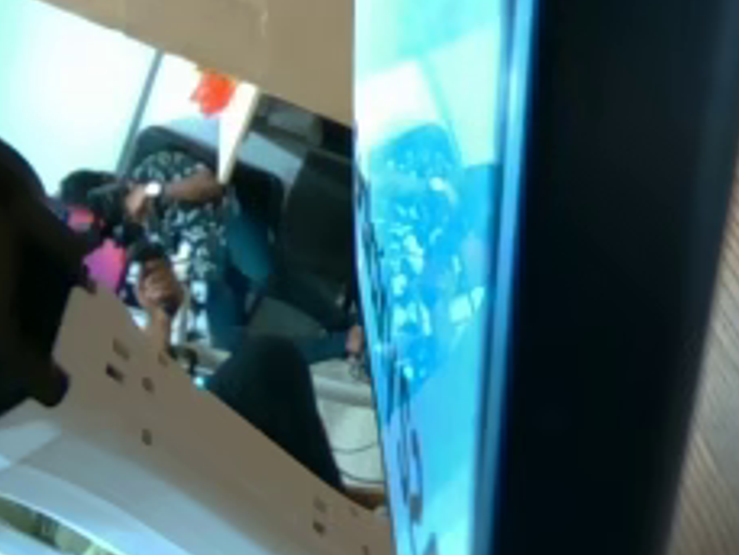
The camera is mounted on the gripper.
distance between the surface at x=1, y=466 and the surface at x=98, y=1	61 centimetres.
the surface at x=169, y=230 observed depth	360 centimetres.
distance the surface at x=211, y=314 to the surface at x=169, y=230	33 centimetres.
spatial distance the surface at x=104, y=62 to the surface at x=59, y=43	16 centimetres.
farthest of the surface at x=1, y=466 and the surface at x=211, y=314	The surface at x=211, y=314.
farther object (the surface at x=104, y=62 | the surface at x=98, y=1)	The surface at x=104, y=62.
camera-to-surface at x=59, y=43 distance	375 centimetres.
